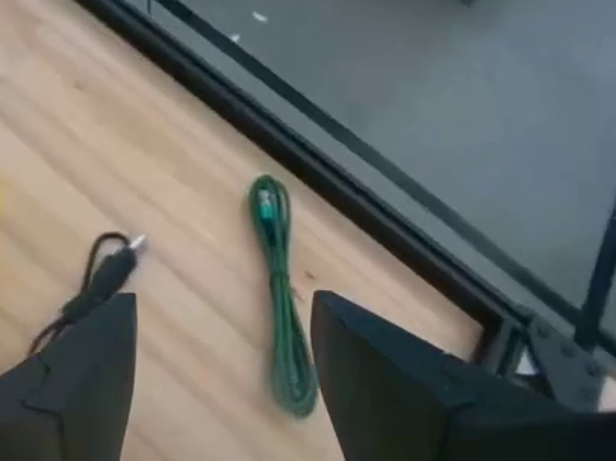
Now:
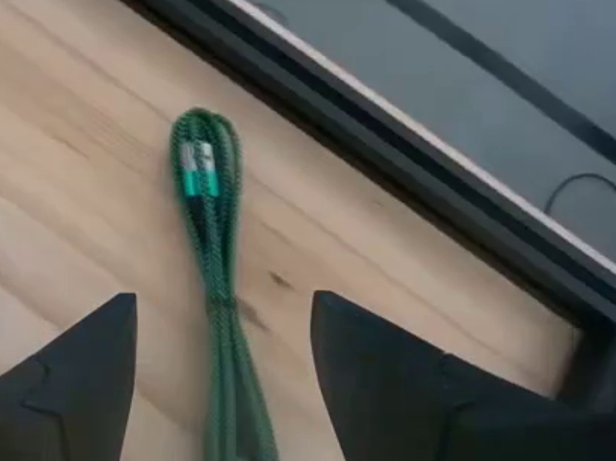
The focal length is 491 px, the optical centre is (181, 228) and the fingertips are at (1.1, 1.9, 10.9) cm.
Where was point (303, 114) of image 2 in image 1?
[319, 186]
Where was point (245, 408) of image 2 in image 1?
[297, 338]
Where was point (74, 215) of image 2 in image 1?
[194, 223]
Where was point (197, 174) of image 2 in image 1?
[269, 206]
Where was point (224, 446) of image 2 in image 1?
[285, 362]
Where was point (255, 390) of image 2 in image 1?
[302, 328]
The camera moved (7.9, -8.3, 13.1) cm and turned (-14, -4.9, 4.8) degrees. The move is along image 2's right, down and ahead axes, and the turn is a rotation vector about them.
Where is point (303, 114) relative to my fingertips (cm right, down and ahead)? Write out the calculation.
Match in image 1: (319, 186)
Lens distortion: small
Without the rotation = (319, 186) rotated by (14, 4.9, -4.8) degrees = (365, 42)
Parallax in y = 42 - 114 = -72 px
Pixels from centre = 42 - 228 = -186 px
Depth = (focal length · move down - pixels from centre · move ahead) / parallax = (491 · (-8.3) - (-186) · 13.1) / (-72) = (-4075.3 - (-2436.6)) / (-72) = -1638.7 / (-72) = 22.8 cm
Right of the camera = (x - centre x) · depth / focal length = (303 - 181) · 22.8 / 491 = 5.7 cm
Down from the camera = (y - centre y) · depth / focal length = (114 - 228) · 22.8 / 491 = -5.3 cm
From the fingertips = (right, down, depth) - fingertips = (5.7, -5.3, 22.8) - (1.1, 1.9, 10.9) = (4.6, -7.2, 11.9) cm
Between the fingers? no
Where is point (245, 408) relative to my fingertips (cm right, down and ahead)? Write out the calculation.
Match in image 1: (297, 338)
Lens distortion: small
Without the rotation = (297, 338) rotated by (14, 4.9, -4.8) degrees = (343, 206)
Parallax in y = 206 - 408 = -202 px
Pixels from centre = 206 - 228 = -22 px
Depth = (focal length · move down - pixels from centre · move ahead) / parallax = (491 · (-8.3) - (-22) · 13.1) / (-202) = (-4075.3 - (-288.2)) / (-202) = -3787.1 / (-202) = 18.7 cm
Right of the camera = (x - centre x) · depth / focal length = (245 - 181) · 18.7 / 491 = 2.4 cm
Down from the camera = (y - centre y) · depth / focal length = (408 - 228) · 18.7 / 491 = 6.9 cm
From the fingertips = (right, down, depth) - fingertips = (2.4, 6.9, 18.7) - (1.1, 1.9, 10.9) = (1.3, 5.0, 7.8) cm
Between the fingers? no
